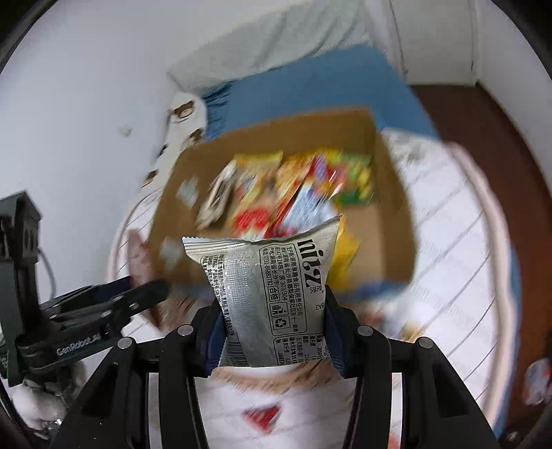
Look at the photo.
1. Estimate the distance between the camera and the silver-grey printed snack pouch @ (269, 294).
93 millimetres
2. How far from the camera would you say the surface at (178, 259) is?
322 millimetres
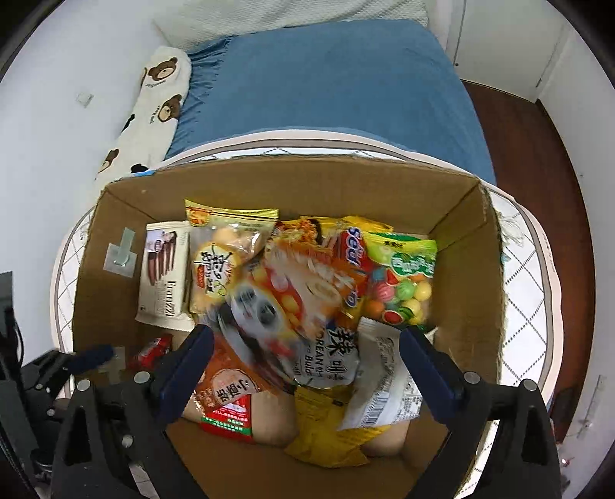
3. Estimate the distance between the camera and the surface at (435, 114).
553 millimetres
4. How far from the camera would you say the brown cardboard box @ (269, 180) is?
160 millimetres
